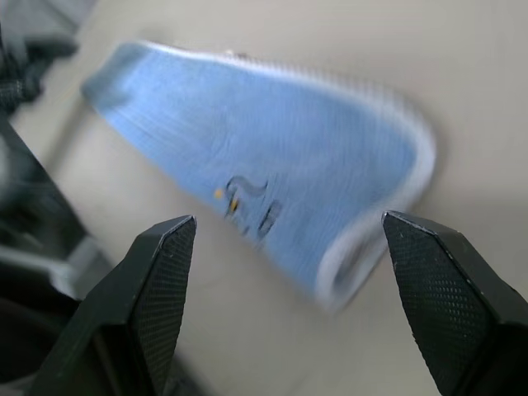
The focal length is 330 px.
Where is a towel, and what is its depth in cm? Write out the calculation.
Location: (272, 156)
Edges: (206, 204), (318, 72)
Apparent size = sqrt((318 - 206)^2 + (204 - 72)^2) = 173 px
Actual size ≈ 11.7 cm
Distance = focal length * actual size / apparent size = 330 * 11.7 / 173 = 22.3 cm
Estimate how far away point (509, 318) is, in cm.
5.6
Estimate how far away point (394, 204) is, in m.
0.152
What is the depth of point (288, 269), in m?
0.169
